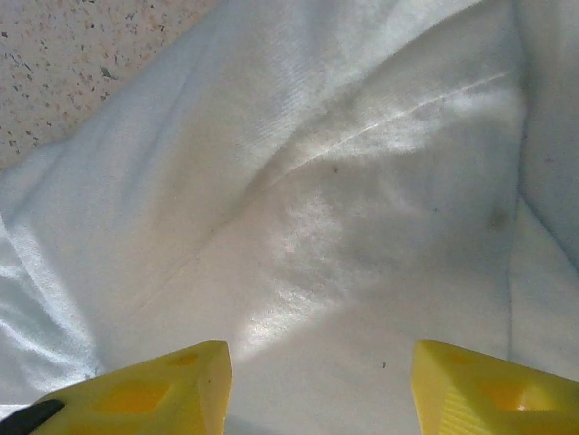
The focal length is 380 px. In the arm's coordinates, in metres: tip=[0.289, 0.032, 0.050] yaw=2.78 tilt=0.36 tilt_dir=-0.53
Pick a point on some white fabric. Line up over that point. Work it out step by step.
White fabric: pixel (294, 193)
Where the gripper would land: (361, 276)
Offset right in the picture ~ -0.023 m
Offset up in the picture ~ 0.027 m
Picture right, in the arm's axes = (cos(yaw), sin(yaw)) = (cos(2.78), sin(2.78)) = (-0.935, 0.354)
Picture up, in the arm's axes = (-sin(yaw), cos(yaw)) = (-0.354, -0.935)
Move = offset right * picture right + offset up * picture up = -0.023 * (-0.935, 0.354) + 0.027 * (-0.354, -0.935) = (0.012, -0.033) m
New position = tip + move = (0.289, 0.032) + (0.012, -0.033) = (0.301, -0.001) m
Distance to move = sqrt(0.012**2 + (-0.033)**2) = 0.035 m
Lined up before moving (within 0.02 m)? 0.035 >= 0.02, so no
